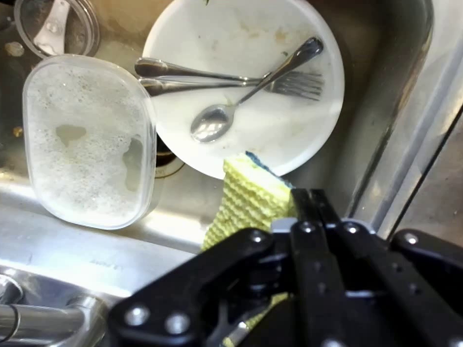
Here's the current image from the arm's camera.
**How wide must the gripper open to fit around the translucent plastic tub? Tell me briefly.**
Just about 0.156 m.

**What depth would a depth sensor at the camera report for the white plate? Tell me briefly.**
Roughly 0.378 m from the viewpoint.

